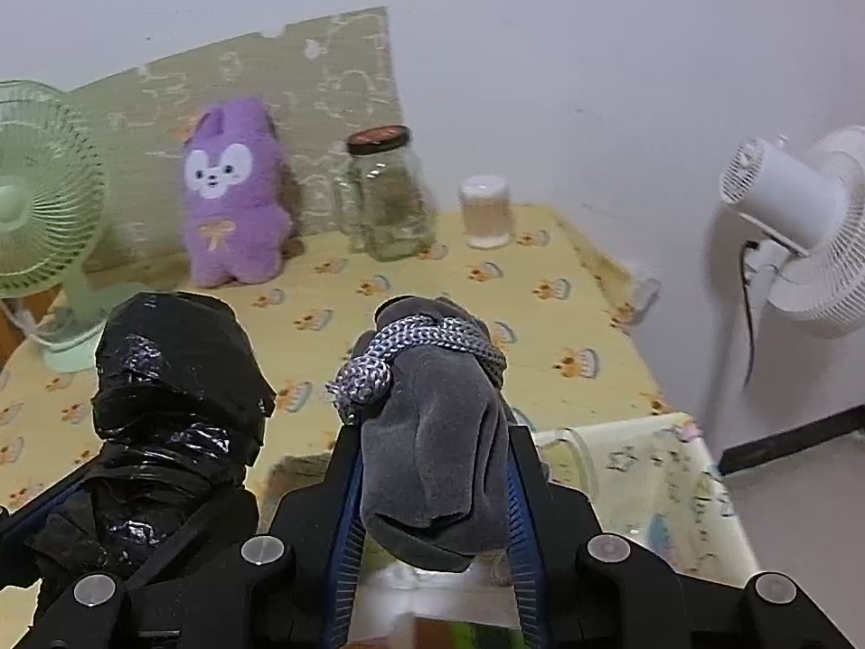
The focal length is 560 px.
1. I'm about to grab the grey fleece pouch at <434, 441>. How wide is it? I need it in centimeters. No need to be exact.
about 3 centimeters
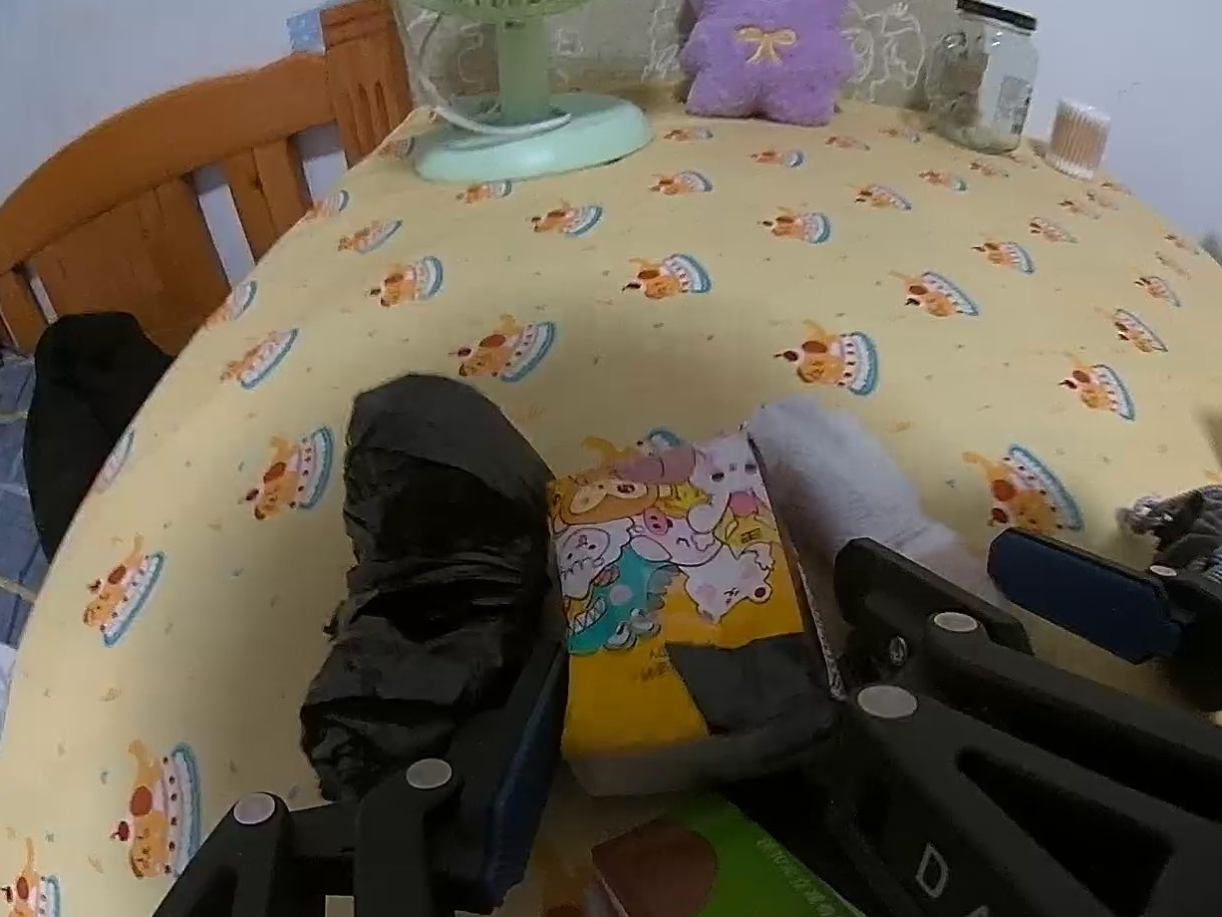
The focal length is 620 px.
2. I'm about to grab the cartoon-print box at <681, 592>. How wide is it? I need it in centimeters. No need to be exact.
about 4 centimeters
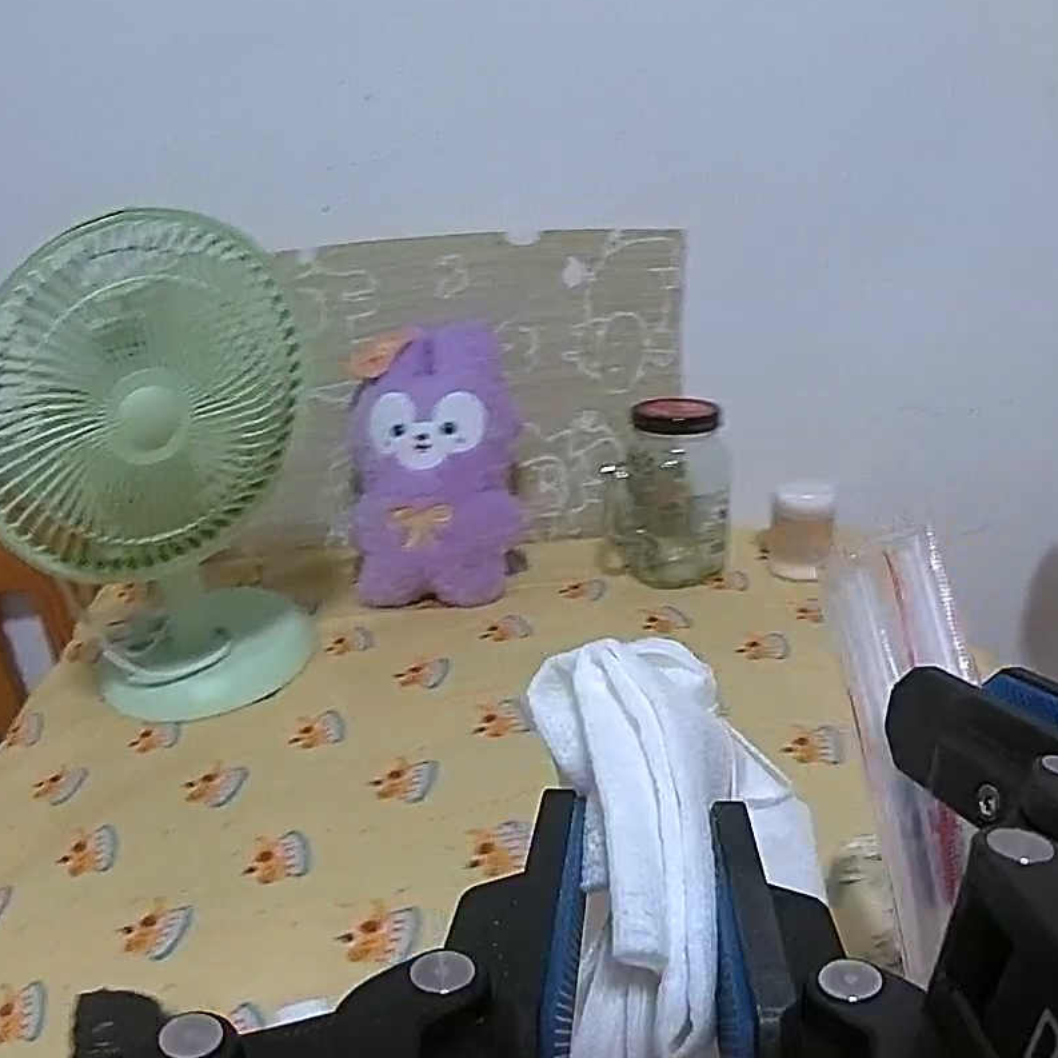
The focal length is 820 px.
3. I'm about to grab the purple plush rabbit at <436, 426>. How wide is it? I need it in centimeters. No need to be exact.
about 12 centimeters
